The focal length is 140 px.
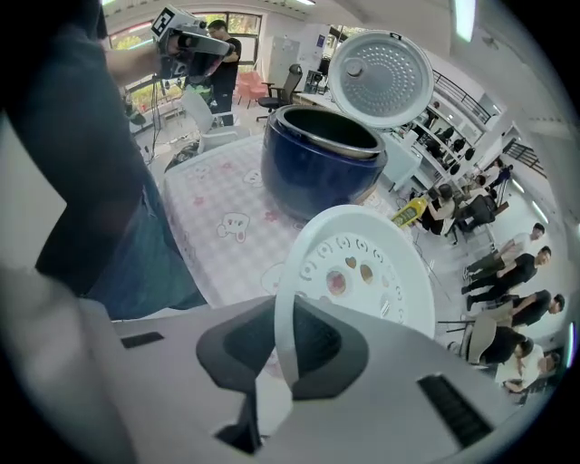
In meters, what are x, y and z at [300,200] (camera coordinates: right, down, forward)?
(0.021, -0.057, 0.268)

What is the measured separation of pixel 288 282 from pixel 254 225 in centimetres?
26.9

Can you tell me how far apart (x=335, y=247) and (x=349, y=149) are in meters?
0.153

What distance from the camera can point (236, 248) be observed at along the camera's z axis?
316 millimetres

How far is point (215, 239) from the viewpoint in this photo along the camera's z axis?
1.037ft

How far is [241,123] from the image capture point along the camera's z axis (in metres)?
2.166

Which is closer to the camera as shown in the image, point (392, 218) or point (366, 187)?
point (366, 187)

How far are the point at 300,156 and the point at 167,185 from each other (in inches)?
18.71

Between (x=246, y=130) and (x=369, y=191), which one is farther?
(x=246, y=130)

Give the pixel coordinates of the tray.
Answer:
(362,273)

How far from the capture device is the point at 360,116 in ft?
0.926

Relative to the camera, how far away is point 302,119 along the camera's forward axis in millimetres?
292

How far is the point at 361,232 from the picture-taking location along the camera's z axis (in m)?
0.159

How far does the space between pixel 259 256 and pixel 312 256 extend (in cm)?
20.8

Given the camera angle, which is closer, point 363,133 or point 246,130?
point 363,133

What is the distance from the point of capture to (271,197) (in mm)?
404

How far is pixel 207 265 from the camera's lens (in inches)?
11.19

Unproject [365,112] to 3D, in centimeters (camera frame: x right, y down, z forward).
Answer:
(20.4, -31.4, 27.2)
